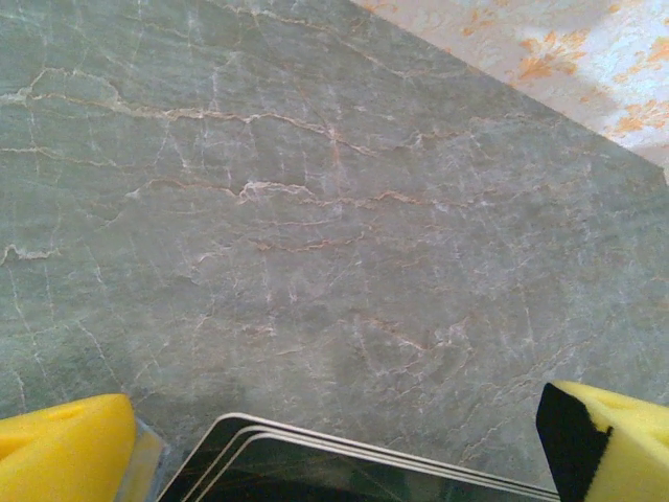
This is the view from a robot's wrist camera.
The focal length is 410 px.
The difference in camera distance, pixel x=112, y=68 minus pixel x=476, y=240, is -3.6 inches.
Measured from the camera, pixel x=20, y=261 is 5.8 inches away.
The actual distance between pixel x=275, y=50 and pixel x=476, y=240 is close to 6.7 inches.
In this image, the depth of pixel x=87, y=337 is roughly 5.9 inches.
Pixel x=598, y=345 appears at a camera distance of 12.2 inches.
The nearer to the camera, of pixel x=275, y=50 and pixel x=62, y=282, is pixel x=62, y=282.
